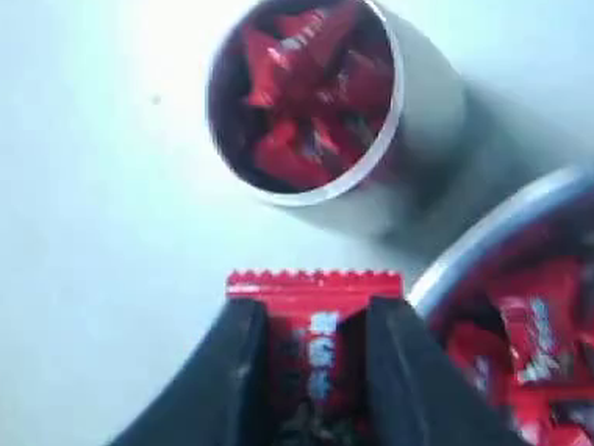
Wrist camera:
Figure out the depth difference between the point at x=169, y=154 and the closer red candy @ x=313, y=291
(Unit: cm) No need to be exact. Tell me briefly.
The gap is 23 cm.
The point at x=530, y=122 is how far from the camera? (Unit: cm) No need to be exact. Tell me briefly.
27 cm from the camera.
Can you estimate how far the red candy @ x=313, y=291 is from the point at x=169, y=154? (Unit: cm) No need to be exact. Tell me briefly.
They're about 24 cm apart.
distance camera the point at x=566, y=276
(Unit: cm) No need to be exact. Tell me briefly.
Depth: 24 cm.
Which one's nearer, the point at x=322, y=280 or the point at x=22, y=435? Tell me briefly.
The point at x=322, y=280 is closest.
